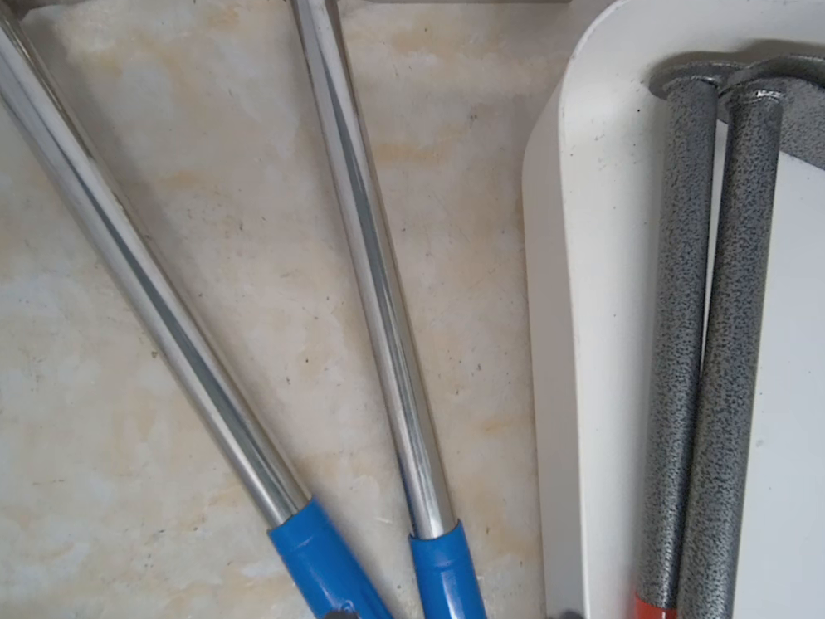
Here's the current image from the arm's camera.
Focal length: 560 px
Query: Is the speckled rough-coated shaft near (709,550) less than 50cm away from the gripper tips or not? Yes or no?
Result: Yes.
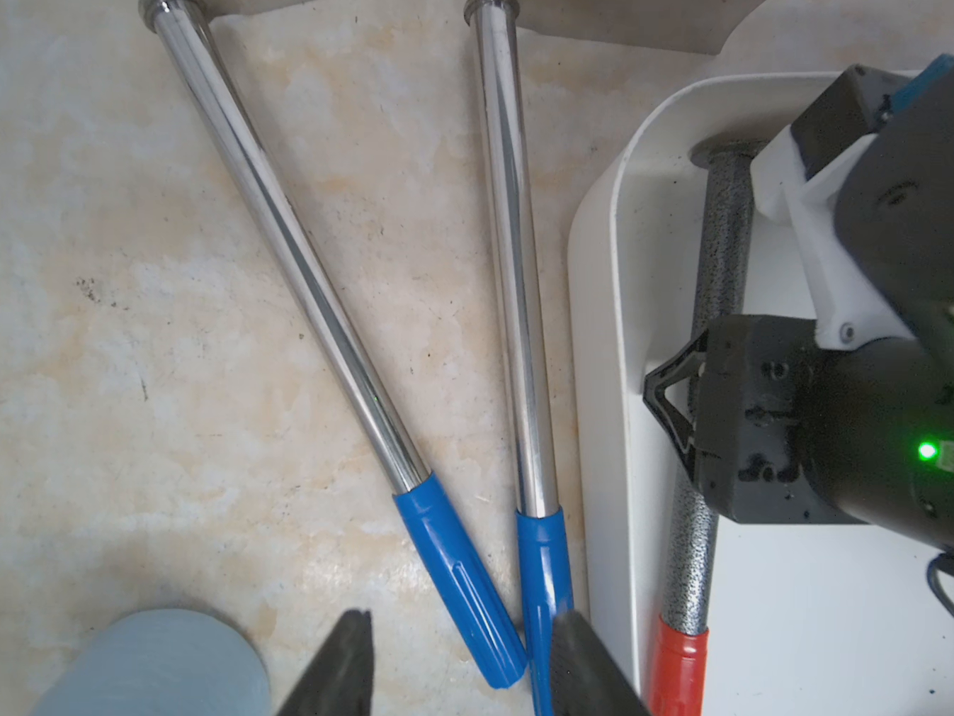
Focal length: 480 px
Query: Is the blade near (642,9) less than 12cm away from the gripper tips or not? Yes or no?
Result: No.
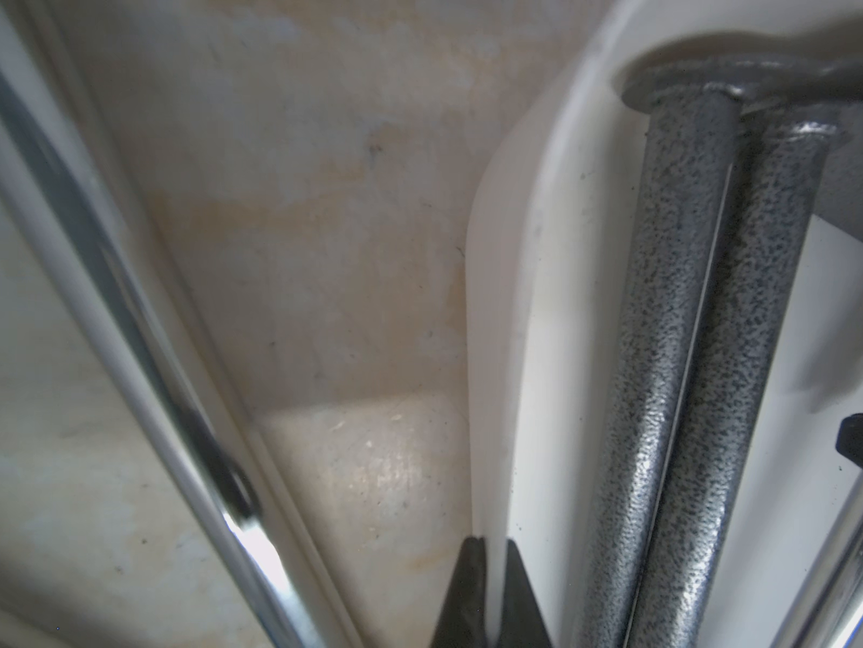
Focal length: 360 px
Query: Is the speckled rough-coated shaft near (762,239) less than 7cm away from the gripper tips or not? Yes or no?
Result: No.
